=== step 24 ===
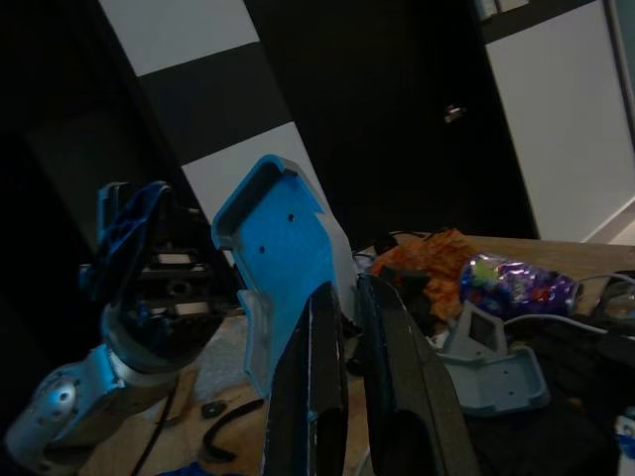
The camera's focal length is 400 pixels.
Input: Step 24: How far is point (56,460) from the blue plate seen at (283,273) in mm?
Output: 227
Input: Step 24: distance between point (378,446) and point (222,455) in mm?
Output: 382
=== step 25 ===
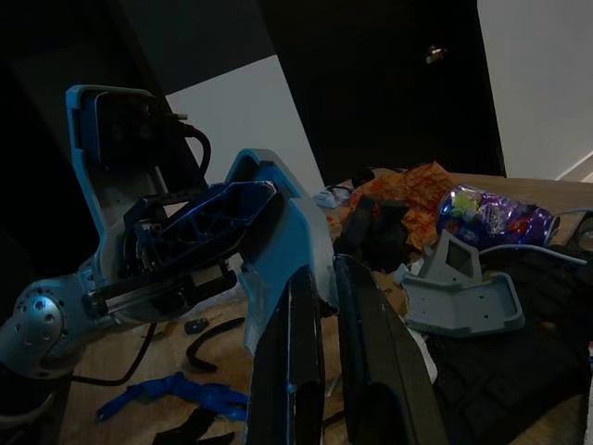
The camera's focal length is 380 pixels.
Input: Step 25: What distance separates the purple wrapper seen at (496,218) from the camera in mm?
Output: 353
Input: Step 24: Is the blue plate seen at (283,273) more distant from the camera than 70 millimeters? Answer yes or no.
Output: Yes.
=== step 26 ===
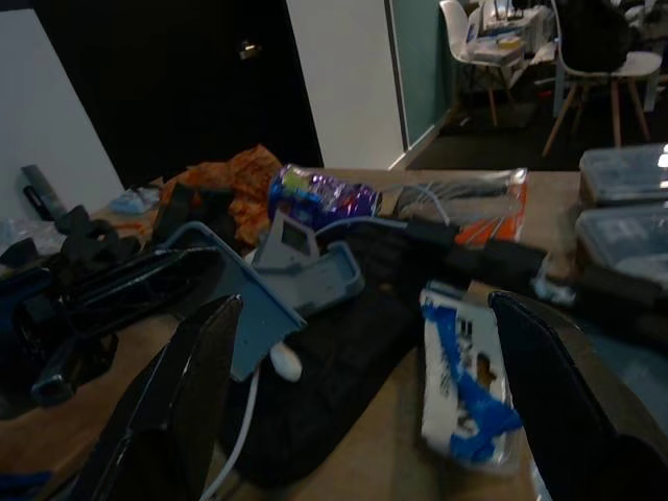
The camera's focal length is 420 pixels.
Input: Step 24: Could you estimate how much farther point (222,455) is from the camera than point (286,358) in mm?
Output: 313
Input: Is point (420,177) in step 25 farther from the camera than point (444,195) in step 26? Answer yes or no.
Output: Yes.
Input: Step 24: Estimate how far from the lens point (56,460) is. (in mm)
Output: 262
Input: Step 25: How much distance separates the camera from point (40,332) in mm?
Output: 239
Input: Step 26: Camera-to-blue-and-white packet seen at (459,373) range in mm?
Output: 211
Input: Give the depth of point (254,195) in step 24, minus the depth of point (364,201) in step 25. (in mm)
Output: -261
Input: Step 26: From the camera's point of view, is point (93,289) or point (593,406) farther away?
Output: point (93,289)
